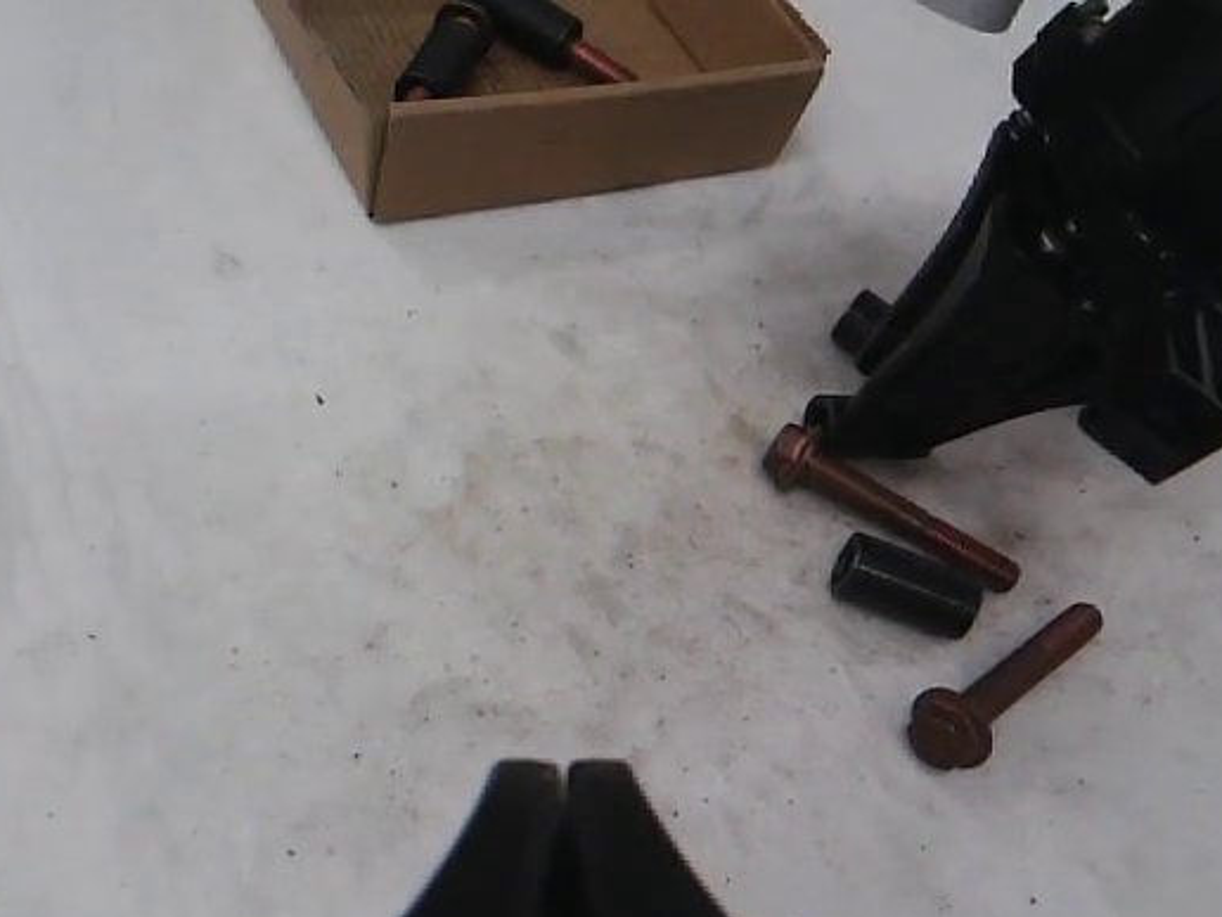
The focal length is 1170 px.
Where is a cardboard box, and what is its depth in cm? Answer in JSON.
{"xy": [477, 167], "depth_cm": 34.7}
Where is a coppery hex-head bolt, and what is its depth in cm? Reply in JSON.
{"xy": [950, 735], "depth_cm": 27.5}
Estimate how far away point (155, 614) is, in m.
0.26
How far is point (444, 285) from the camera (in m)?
0.34
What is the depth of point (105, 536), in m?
0.27
